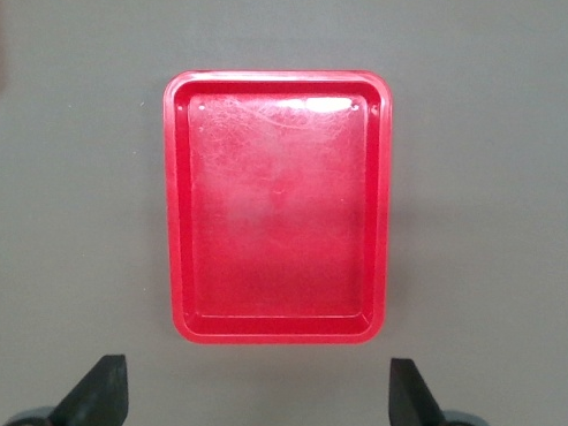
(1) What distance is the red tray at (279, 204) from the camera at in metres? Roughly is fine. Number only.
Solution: 0.56
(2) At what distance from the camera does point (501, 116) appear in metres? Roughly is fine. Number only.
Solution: 0.54
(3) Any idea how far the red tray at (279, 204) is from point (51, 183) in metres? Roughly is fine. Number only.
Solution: 0.29
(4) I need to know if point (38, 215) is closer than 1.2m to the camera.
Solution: yes
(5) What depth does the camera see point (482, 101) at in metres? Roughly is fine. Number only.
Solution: 0.53
